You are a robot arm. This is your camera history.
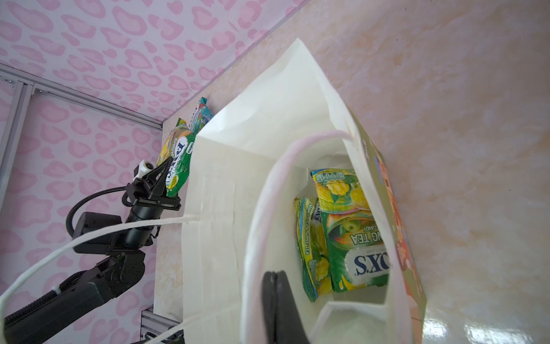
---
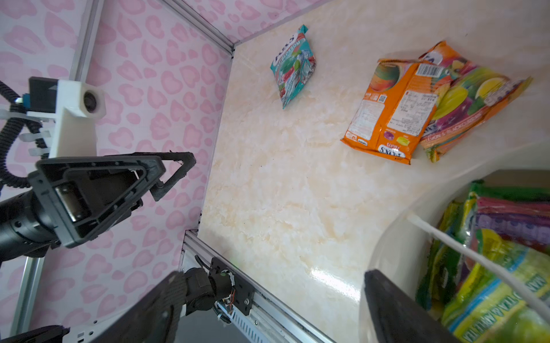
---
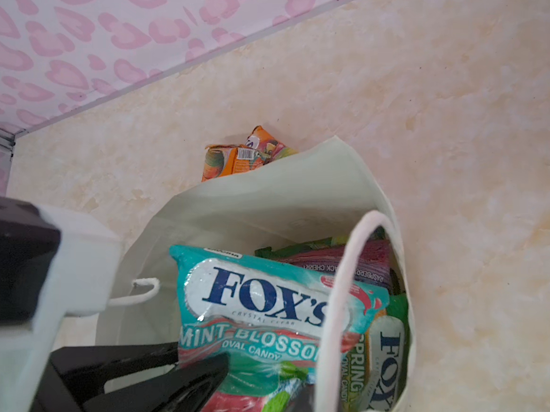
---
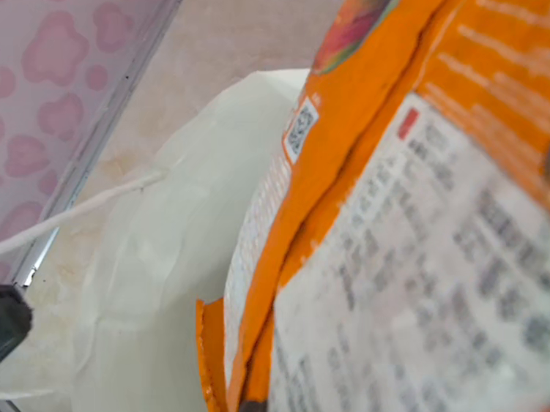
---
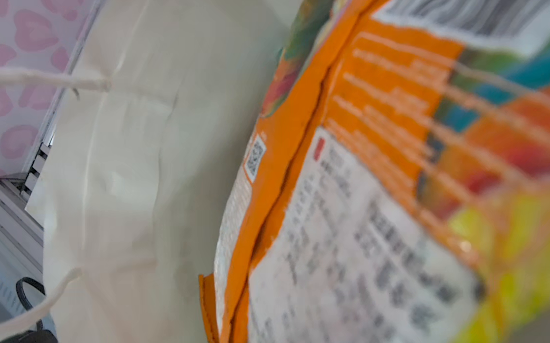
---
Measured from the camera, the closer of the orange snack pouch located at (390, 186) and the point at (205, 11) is the orange snack pouch located at (390, 186).
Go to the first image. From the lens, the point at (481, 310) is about 23.0cm away.
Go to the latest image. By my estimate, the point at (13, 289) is 47.4cm from the camera.
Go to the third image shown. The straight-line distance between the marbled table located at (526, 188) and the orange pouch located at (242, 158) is 37.3cm.
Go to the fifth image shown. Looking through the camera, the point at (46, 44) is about 48.6cm away.
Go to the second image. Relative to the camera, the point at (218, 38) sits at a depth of 75.3cm.
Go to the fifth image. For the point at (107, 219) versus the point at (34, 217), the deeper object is the point at (34, 217).
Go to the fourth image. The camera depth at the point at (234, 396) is 10.5cm.
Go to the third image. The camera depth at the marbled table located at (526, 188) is 34.5cm.
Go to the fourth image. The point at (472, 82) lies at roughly 6.6cm from the camera.
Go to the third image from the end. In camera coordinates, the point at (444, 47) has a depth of 44.4cm.
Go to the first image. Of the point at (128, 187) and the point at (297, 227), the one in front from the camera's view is the point at (297, 227).
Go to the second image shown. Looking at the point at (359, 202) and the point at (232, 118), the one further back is the point at (232, 118).
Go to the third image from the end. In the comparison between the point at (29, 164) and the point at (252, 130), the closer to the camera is the point at (252, 130).
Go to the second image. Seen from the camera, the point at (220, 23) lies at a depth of 70.0cm.
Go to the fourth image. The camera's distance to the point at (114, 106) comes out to 66.3cm.
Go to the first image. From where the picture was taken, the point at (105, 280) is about 36.5cm away.
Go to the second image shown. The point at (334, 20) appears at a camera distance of 47.0cm.
